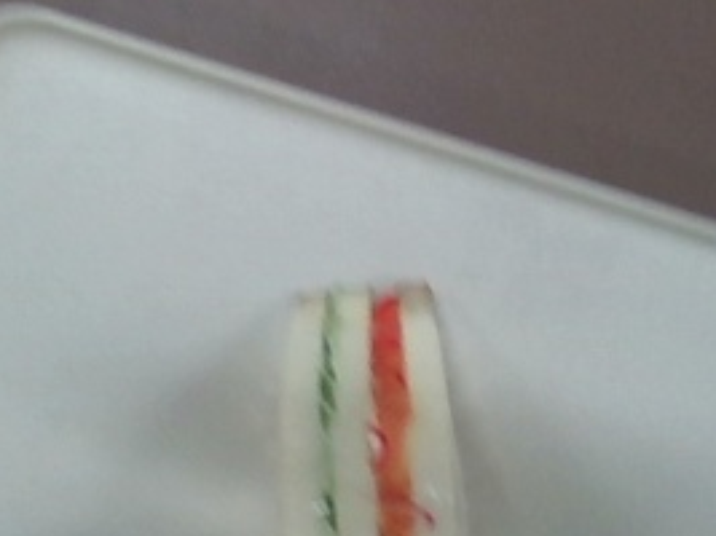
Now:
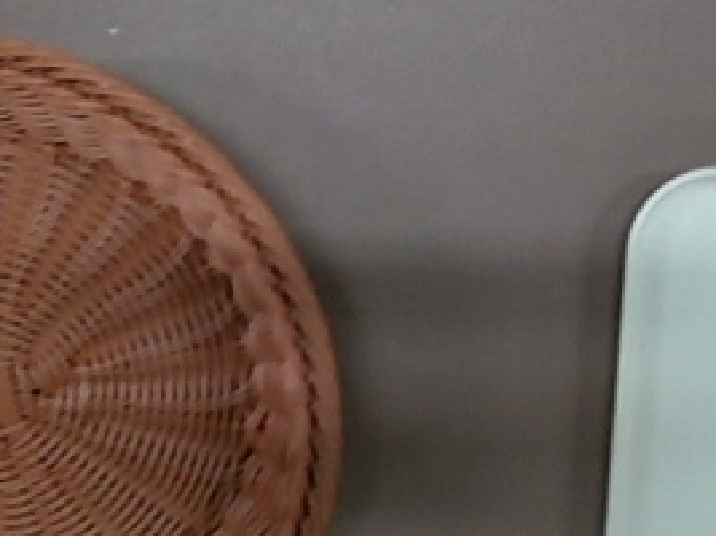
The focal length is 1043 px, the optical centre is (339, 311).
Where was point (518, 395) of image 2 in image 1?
out of view
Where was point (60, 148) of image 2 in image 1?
out of view
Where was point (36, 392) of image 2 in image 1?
out of view
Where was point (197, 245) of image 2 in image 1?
out of view
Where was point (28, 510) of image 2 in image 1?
out of view
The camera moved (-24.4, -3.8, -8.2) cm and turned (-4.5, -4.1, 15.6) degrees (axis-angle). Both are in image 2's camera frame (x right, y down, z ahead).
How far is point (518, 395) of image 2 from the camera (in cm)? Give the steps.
Same point in image 1: out of view, so can't triangulate
Depth ≈ 44.6 cm
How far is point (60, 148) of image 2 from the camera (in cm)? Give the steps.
Same point in image 1: out of view, so can't triangulate
Depth ≈ 41.5 cm
